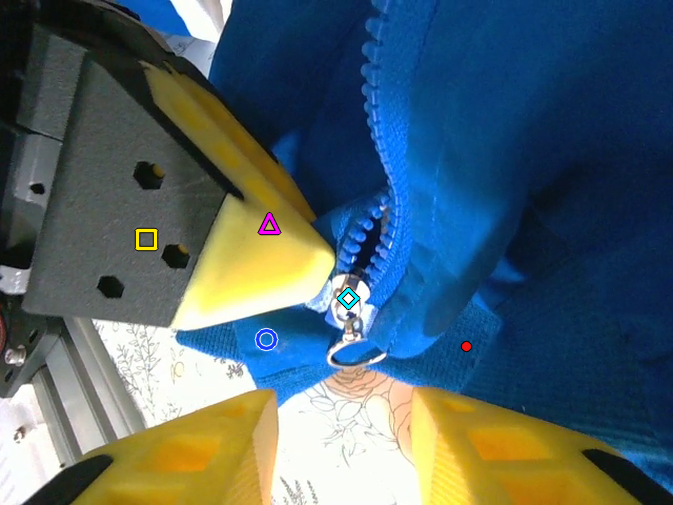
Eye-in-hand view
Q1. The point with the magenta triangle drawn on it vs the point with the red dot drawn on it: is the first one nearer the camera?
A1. yes

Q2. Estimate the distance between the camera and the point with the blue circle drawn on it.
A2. 12.0 centimeters

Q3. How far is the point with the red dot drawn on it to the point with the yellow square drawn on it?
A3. 9.5 centimeters

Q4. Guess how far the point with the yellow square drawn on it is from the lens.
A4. 8.5 centimeters

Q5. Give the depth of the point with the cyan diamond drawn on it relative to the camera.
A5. 11.0 centimeters

